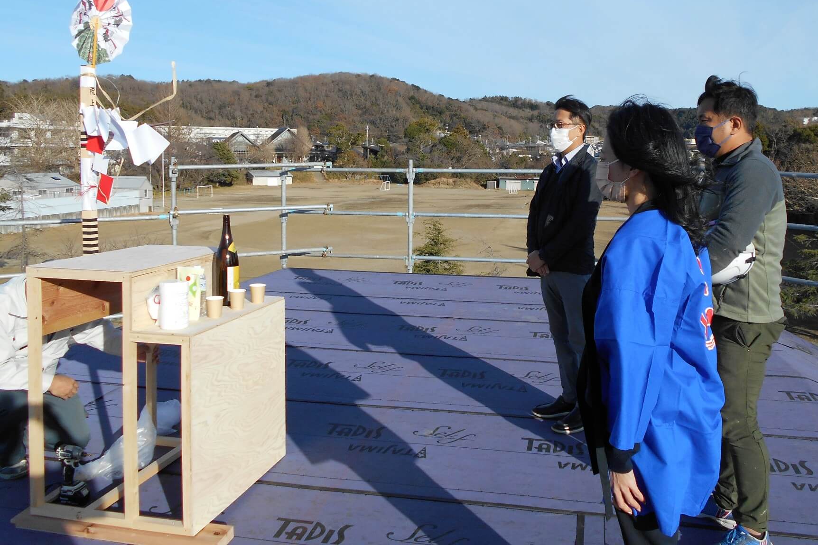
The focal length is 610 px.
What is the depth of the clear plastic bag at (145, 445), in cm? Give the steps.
Edges: (87, 481), (177, 400)
Physical span ~ 39.5 cm
Span in the image = sqrt((177 - 87)**2 + (481 - 400)**2) = 121 px
Distance from the camera = focal length * physical span / span in the image = 610 * 39.5 / 121 = 199.1 cm
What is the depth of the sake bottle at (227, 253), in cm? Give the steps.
Edges: (226, 214), (226, 304)
Physical span ~ 30.0 cm
Span in the image = 304 - 214 = 90 px
Distance from the camera = focal length * physical span / span in the image = 610 * 30.0 / 90 = 203.3 cm
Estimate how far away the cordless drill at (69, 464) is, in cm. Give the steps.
Edges: (72, 444), (75, 506)
Physical span ~ 18.7 cm
Span in the image = sqrt((75 - 72)**2 + (506 - 444)**2) = 62 px
Distance from the camera = focal length * physical span / span in the image = 610 * 18.7 / 62 = 184.0 cm
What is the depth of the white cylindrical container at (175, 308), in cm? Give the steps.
Edges: (173, 280), (173, 330)
Physical span ~ 14.1 cm
Span in the image = 330 - 280 = 50 px
Distance from the camera = focal length * physical span / span in the image = 610 * 14.1 / 50 = 172.0 cm
